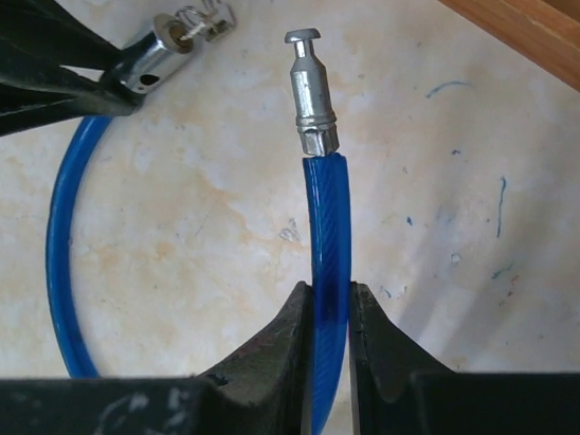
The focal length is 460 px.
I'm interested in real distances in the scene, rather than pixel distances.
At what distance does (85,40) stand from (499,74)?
0.203m

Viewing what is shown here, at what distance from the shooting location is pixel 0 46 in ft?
0.646

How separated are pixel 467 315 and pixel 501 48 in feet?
0.362

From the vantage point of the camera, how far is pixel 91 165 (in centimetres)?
31.0

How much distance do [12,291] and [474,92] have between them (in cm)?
34.8

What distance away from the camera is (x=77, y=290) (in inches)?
12.61

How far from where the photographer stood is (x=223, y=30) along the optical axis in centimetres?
24.8

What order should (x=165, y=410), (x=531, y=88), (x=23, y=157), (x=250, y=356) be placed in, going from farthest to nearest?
1. (x=23, y=157)
2. (x=531, y=88)
3. (x=250, y=356)
4. (x=165, y=410)

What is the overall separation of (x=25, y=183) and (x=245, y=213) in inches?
7.57

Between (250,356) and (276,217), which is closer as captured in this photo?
(250,356)

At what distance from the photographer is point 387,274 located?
20.3cm

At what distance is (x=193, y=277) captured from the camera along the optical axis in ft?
0.871

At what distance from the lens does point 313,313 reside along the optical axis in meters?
0.126

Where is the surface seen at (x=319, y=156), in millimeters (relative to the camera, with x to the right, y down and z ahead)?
(8, -17, 126)

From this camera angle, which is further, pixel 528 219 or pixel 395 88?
pixel 395 88

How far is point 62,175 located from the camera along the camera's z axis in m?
0.316

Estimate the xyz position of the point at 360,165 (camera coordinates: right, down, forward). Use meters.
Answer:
(0.033, -0.024, 0.209)
